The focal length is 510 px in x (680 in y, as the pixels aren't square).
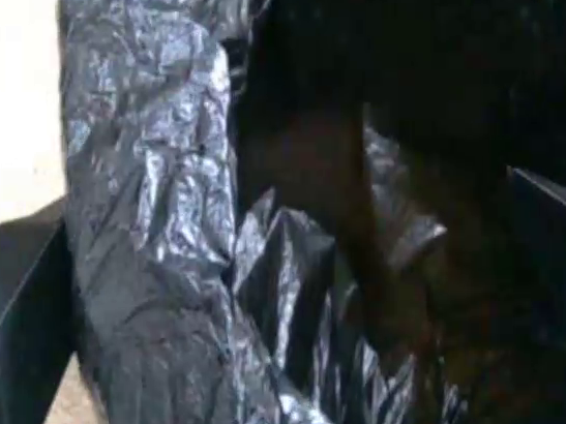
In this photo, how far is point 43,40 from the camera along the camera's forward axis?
12.92 inches

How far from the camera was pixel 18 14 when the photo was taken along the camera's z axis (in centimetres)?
33.1

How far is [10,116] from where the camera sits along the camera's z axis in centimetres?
31.0

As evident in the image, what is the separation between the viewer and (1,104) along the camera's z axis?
12.28 inches
